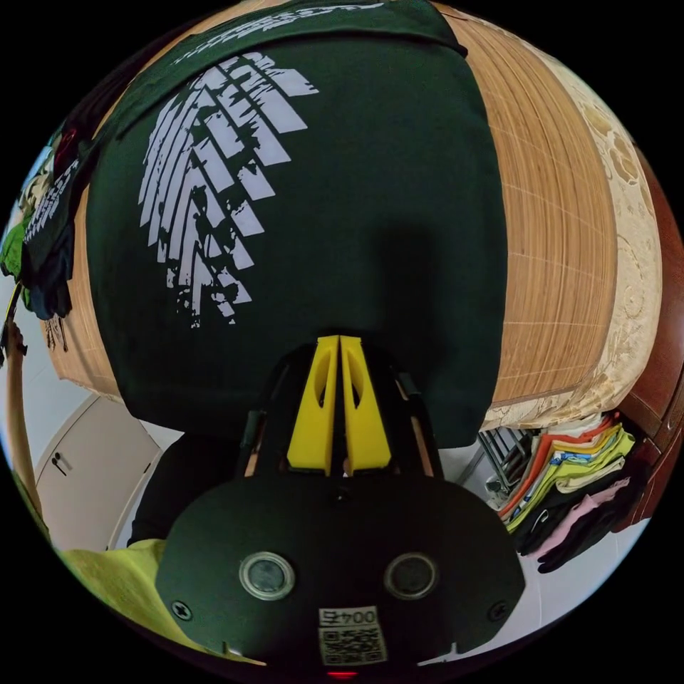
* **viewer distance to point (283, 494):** 0.045 meters.
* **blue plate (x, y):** Not found.
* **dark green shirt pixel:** (342, 177)
